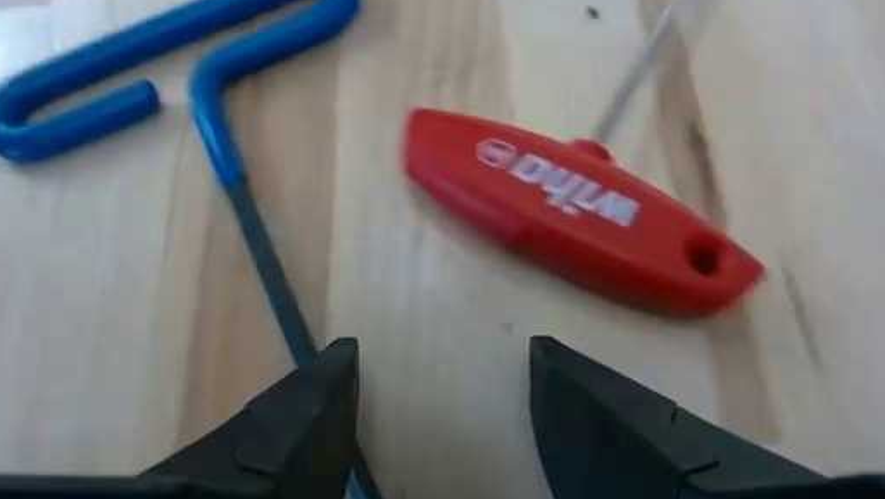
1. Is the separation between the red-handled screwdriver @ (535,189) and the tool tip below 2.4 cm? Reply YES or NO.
NO
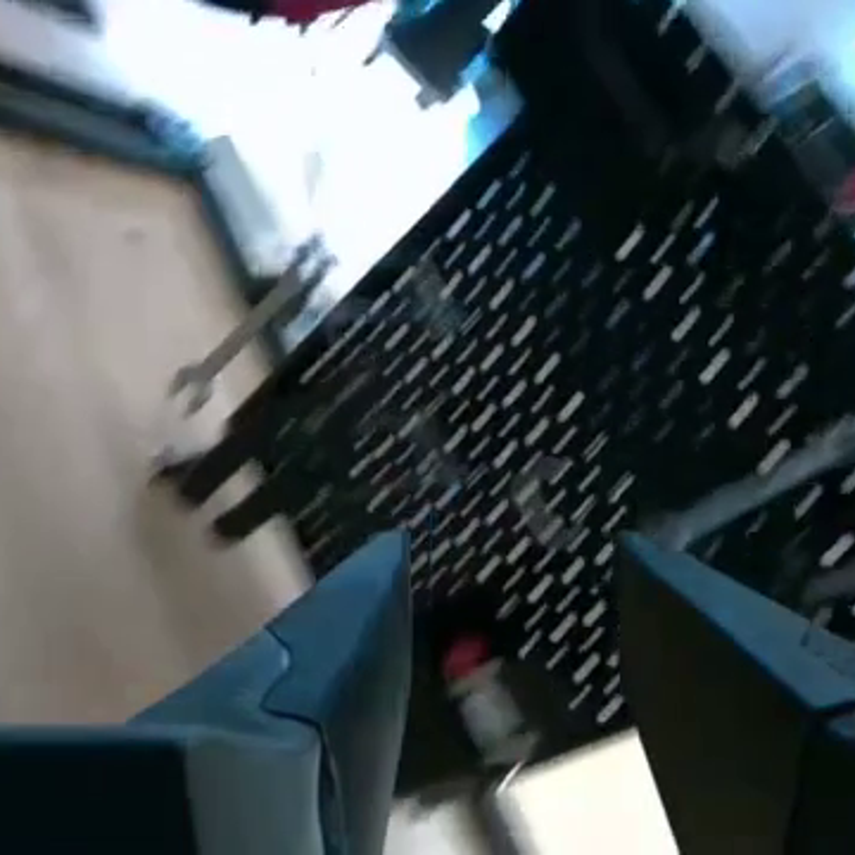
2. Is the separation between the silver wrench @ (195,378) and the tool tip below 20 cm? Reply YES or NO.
NO
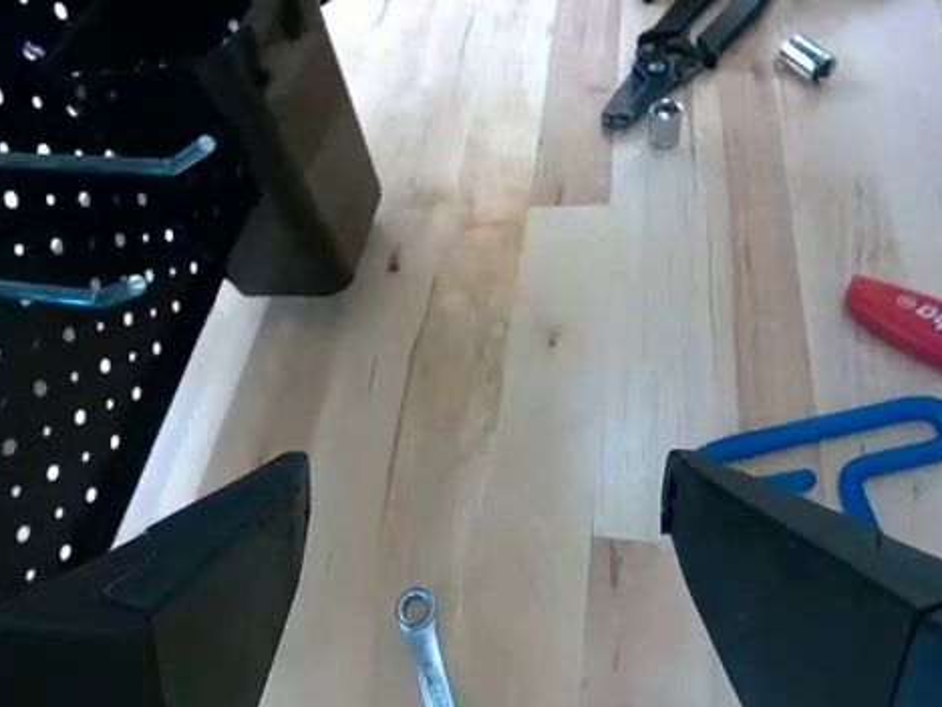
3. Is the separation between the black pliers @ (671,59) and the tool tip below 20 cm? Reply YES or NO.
NO
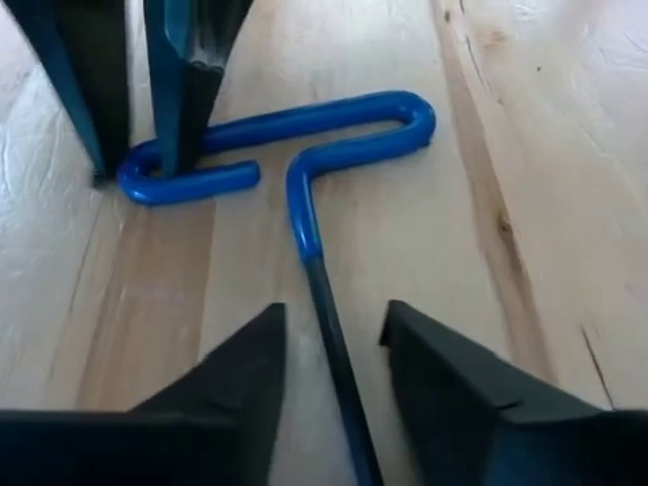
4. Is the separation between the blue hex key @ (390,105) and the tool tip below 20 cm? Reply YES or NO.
YES
